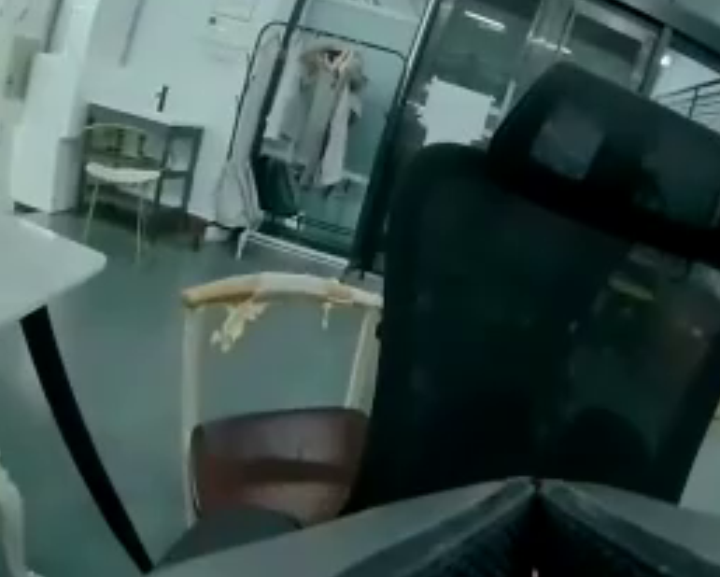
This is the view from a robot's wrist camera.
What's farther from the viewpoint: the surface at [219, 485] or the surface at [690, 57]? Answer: the surface at [690, 57]
